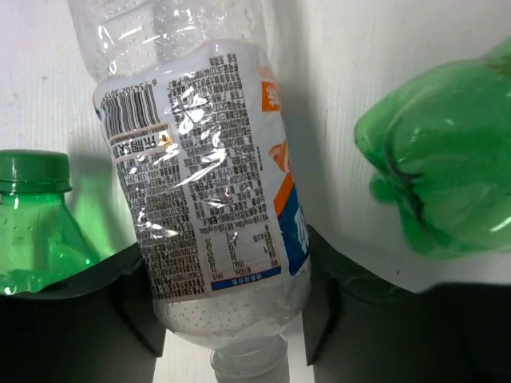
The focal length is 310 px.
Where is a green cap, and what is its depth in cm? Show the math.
Position in the image: (33, 171)
Edges: (35, 151), (35, 193)
Span in pixels = 193 - 151 = 42 px
Actual span ≈ 1.9 cm
Depth = focal length * actual span / span in pixels = 310 * 1.9 / 42 = 14.0 cm
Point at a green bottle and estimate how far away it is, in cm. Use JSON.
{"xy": [45, 247], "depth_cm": 14.0}
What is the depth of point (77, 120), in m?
0.174
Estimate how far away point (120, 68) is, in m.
0.098
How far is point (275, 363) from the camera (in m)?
0.109
